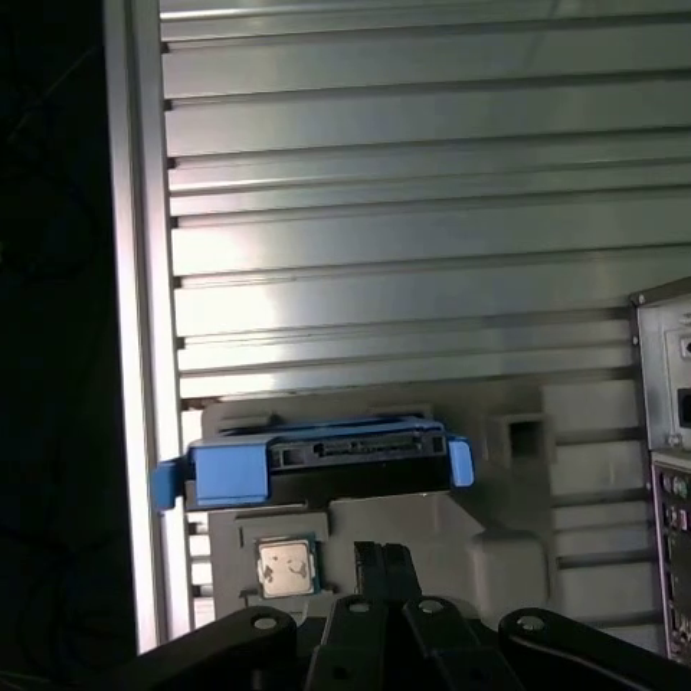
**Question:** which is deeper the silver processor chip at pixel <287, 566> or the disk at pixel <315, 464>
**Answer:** The silver processor chip.

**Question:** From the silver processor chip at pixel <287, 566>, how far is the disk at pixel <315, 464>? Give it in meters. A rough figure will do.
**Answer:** 0.16 m.

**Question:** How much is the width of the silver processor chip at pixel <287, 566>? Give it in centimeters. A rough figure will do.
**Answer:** 4 cm.

